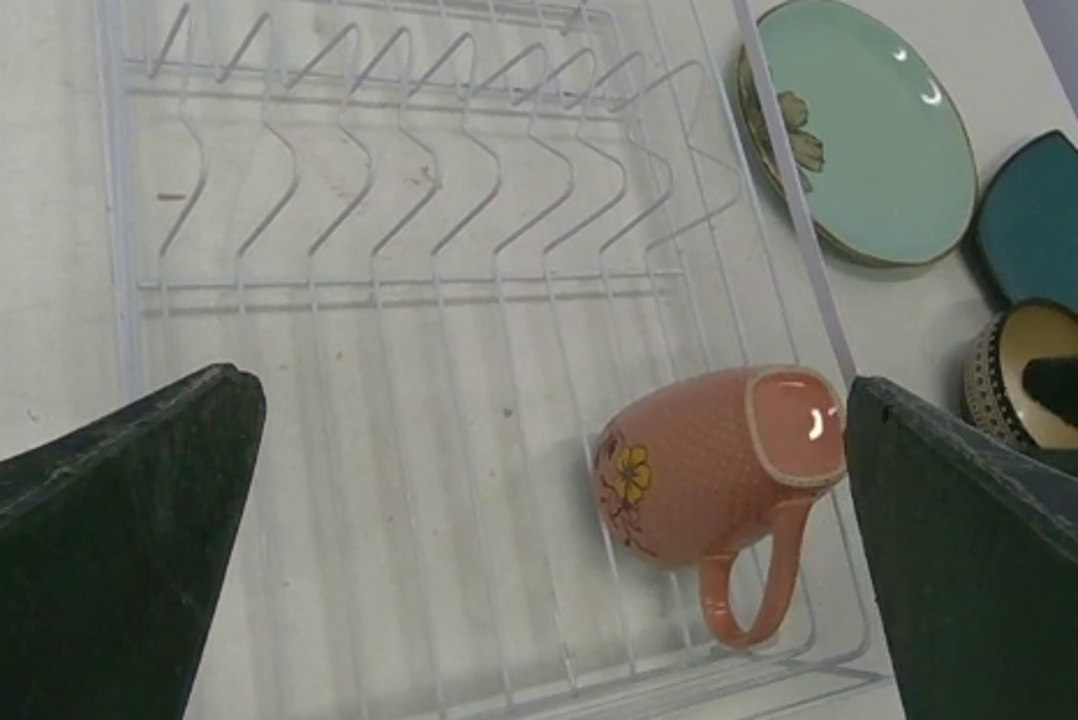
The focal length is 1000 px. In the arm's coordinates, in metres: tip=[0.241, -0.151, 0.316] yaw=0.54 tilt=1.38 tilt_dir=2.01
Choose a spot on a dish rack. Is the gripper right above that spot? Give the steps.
Dish rack: pixel (440, 221)
Where the gripper would land: (215, 632)
Offset right in the picture ≈ 0.077 m
Offset up in the picture ≈ 0.206 m
Picture right, in the arm's axes = (cos(yaw), sin(yaw)) = (cos(0.54), sin(0.54)) = (0.858, 0.514)
Picture up, in the arm's axes = (-sin(yaw), cos(yaw)) = (-0.514, 0.858)
Move = offset right * picture right + offset up * picture up = 0.077 * (0.858, 0.514) + 0.206 * (-0.514, 0.858) = (-0.040, 0.216) m
Target = tip + move = (0.241, -0.151) + (-0.040, 0.216) = (0.201, 0.065) m
Length of the move = sqrt((-0.040)^2 + 0.216^2) = 0.220 m
Lined up (within 0.02 m)? 0.220 >= 0.02, so no
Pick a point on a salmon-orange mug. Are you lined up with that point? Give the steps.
Salmon-orange mug: pixel (720, 457)
Where the gripper would land: (215, 632)
Offset right in the picture ≈ 0.163 m
Offset up in the picture ≈ 0.063 m
Picture right, in the arm's axes = (cos(yaw), sin(yaw)) = (cos(0.54), sin(0.54)) = (0.858, 0.514)
Picture up, in the arm's axes = (-sin(yaw), cos(yaw)) = (-0.514, 0.858)
Move = offset right * picture right + offset up * picture up = 0.163 * (0.858, 0.514) + 0.063 * (-0.514, 0.858) = (0.107, 0.138) m
Target = tip + move = (0.241, -0.151) + (0.107, 0.138) = (0.348, -0.013) m
Length of the move = sqrt(0.107^2 + 0.138^2) = 0.175 m
Lined up (within 0.02 m)? 0.175 >= 0.02, so no
